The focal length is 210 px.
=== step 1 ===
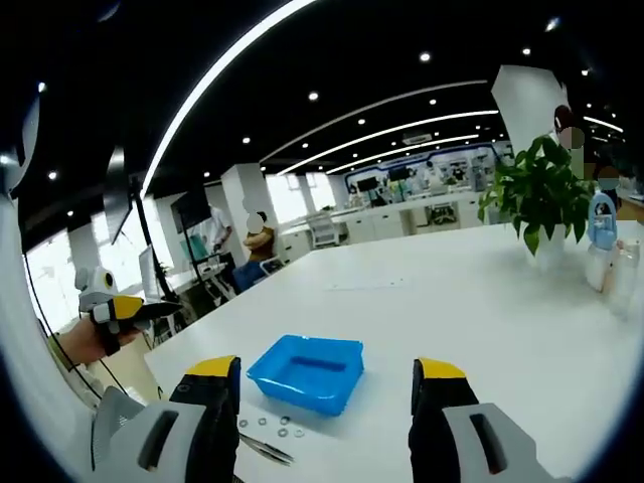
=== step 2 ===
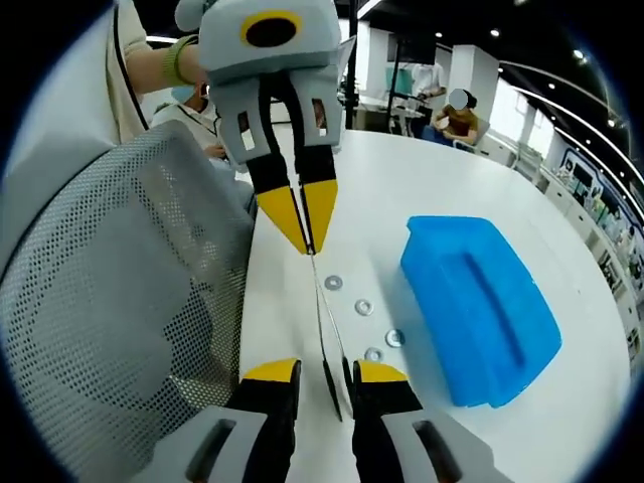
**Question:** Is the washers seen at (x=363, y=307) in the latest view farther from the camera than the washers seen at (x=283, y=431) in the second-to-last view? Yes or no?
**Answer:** no

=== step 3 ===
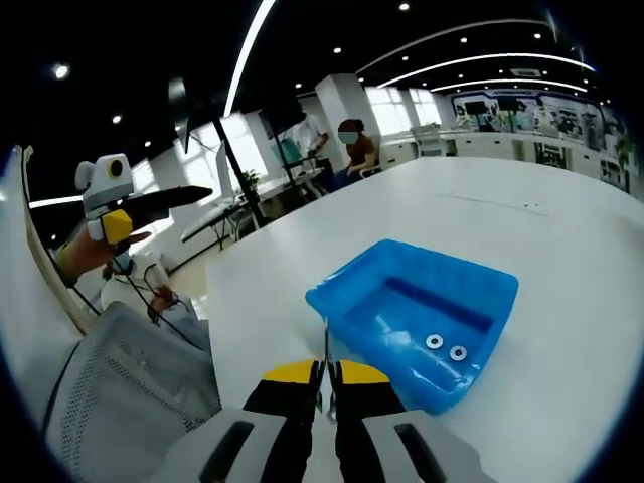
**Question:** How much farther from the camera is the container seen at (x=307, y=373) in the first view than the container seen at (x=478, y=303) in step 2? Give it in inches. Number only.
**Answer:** 6

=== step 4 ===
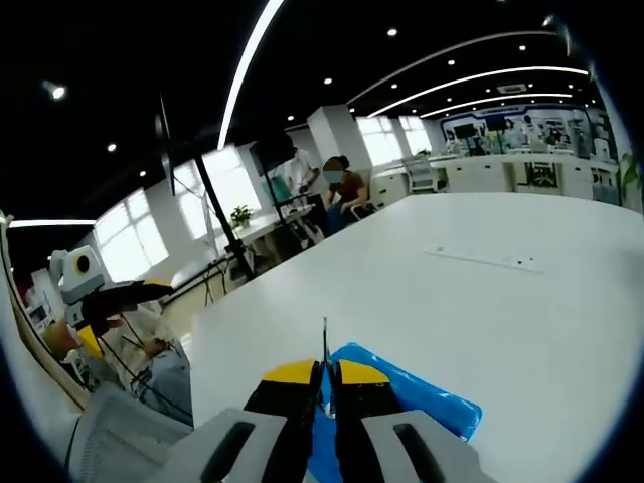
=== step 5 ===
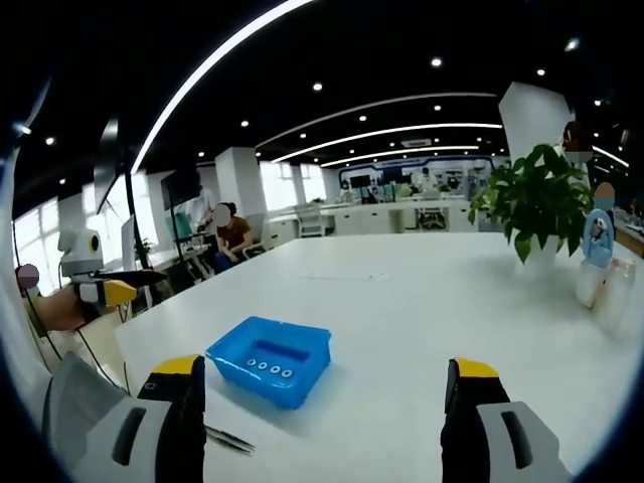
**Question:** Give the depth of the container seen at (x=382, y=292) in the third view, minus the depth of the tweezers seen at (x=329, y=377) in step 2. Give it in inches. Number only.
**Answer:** 4

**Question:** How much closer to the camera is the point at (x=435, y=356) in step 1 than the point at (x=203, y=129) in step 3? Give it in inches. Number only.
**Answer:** 110

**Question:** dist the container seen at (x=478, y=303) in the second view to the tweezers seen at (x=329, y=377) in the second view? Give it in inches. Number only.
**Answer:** 6

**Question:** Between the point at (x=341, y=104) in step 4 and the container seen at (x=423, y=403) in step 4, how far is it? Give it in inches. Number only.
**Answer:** 170

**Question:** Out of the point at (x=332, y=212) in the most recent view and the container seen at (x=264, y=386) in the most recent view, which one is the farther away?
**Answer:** point at (x=332, y=212) in the most recent view

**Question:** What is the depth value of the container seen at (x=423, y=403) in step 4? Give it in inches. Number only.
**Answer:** 6

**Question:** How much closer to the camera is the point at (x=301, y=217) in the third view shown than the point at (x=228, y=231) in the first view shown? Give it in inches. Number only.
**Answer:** 69

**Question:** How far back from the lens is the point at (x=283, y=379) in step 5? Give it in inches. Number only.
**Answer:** 10

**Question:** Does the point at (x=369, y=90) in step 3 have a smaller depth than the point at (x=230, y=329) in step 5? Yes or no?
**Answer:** no

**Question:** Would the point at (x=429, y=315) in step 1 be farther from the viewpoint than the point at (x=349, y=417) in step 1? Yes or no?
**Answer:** yes

